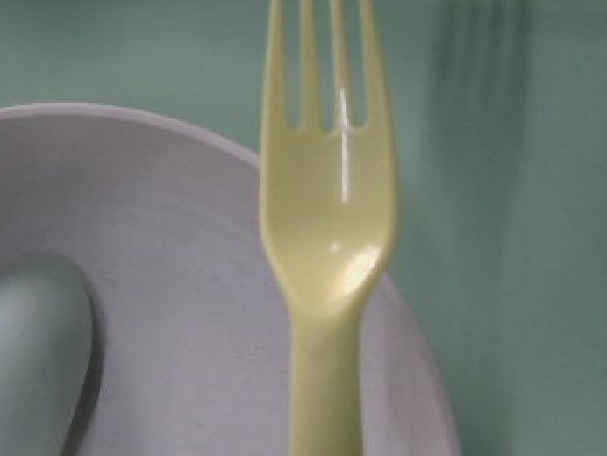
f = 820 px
Input: Can you tell how far the plate near x=174, y=362 is from the camera in mm? Answer in JSON.
Output: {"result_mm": 219}
Input: Give a pixel on a fork, and its distance along the optical axis in mm. Answer in JSON.
Output: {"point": [328, 234], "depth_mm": 163}
Input: What's the distance between point x=506, y=9 and point x=492, y=406 in mm? Answer in JSON.
Output: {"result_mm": 106}
Input: Straight-line distance, point x=120, y=286 to point x=337, y=285 in mm? Answer in JSON.
Output: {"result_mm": 84}
